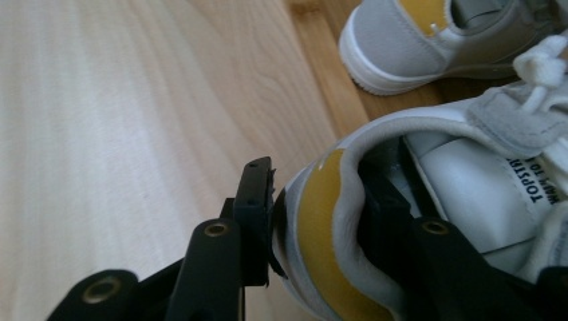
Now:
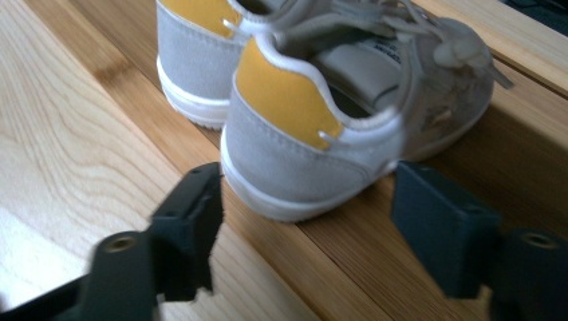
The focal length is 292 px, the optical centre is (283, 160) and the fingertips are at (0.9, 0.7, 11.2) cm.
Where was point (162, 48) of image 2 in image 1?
[364, 18]
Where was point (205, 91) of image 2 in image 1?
[380, 62]
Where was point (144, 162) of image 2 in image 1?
[303, 90]
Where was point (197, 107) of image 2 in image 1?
[365, 70]
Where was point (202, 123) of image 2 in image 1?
[359, 81]
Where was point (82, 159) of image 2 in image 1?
[262, 69]
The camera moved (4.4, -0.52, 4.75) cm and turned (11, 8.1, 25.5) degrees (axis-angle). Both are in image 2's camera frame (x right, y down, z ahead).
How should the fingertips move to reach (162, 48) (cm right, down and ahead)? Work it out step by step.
Same point in image 1: (364, 18)
Lens distortion: small
With the camera's turn undone = (364, 18) rotated by (-11, -8.1, -25.5) degrees = (267, 72)
Disparity in x = 267 - 162 = 105 px
Pixels from centre = 267 - 283 = -16 px
Depth = (focal length * move right - pixels from centre * move ahead) / disparity = (292 * 4.4 - (-16) * 4.75) / 105 = (1284.8 - (-76)) / 105 = 1360.8 / 105 = 13.0 cm
Right of the camera = (x - centre x) * depth / focal length = (162 - 283) * 13.0 / 292 = -5.4 cm
Down from the camera = (y - centre y) * depth / focal length = (48 - 160) * 13.0 / 292 = -5.0 cm
Offset = (right, down, depth) - fingertips = (-5.4, -5.0, 13.0) - (0.9, 0.7, 11.2) = (-6.3, -5.7, 1.8) cm
Between the fingers? no
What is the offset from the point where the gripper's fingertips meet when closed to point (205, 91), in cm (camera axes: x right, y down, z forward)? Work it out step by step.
Same point in image 1: (380, 62)
Lens distortion: small
With the camera's turn undone = (380, 62) rotated by (-11, -8.1, -25.5) degrees = (298, 101)
Disparity in x = 298 - 205 = 93 px
Pixels from centre = 298 - 283 = 15 px
Depth = (focal length * move right - pixels from centre * move ahead) / disparity = (292 * 4.4 - 15 * 4.75) / 93 = (1284.8 - 71.25) / 93 = 1213.55 / 93 = 13.0 cm
Right of the camera = (x - centre x) * depth / focal length = (205 - 283) * 13.0 / 292 = -3.5 cm
Down from the camera = (y - centre y) * depth / focal length = (91 - 160) * 13.0 / 292 = -3.1 cm
Offset = (right, down, depth) - fingertips = (-3.5, -3.1, 13.0) - (0.9, 0.7, 11.2) = (-4.4, -3.8, 1.8) cm
Between the fingers? no
